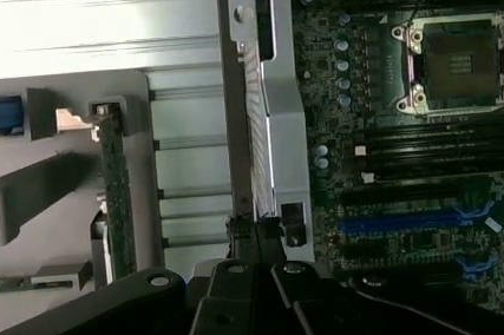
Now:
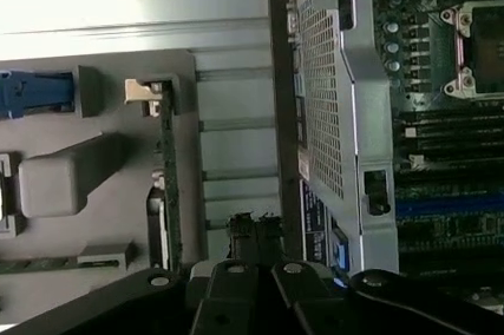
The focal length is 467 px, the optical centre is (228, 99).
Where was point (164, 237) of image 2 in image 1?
[108, 260]
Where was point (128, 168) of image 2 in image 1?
[83, 187]
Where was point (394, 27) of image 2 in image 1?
[344, 45]
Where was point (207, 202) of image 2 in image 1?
[163, 220]
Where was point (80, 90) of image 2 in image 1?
[29, 113]
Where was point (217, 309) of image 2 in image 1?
on the gripper
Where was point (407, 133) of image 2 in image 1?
[357, 151]
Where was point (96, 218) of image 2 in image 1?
[51, 238]
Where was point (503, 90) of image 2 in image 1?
[455, 106]
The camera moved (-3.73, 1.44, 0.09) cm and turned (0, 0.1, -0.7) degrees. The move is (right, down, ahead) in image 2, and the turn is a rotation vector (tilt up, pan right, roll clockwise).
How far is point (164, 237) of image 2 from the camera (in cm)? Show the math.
In image 1: (108, 260)
Lens distortion: small
With the camera's turn undone = (108, 260) rotated by (0, -0.1, 0.7) degrees = (105, 259)
Parallax in x = 105 − 164 = -59 px
Pixels from centre = 105 − 228 = -123 px
Depth = (focal length × move right − pixels from centre × move ahead) ÷ parallax = (467 × (-3.73) − (-123) × 0.09) ÷ (-59) = (-1741.91 − (-11.07)) ÷ (-59) = -1730.84 ÷ (-59) = 29.3 cm
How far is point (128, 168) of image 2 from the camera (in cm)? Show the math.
In image 1: (83, 187)
Lens distortion: small
With the camera's turn undone = (83, 187) rotated by (0, -0.1, 0.7) degrees = (81, 185)
Parallax in x = 81 − 128 = -47 px
Pixels from centre = 81 − 228 = -147 px
Depth = (focal length × move right − pixels from centre × move ahead) ÷ parallax = (467 × (-3.73) − (-147) × 0.09) ÷ (-47) = (-1741.91 − (-13.23)) ÷ (-47) = -1728.68 ÷ (-47) = 36.8 cm
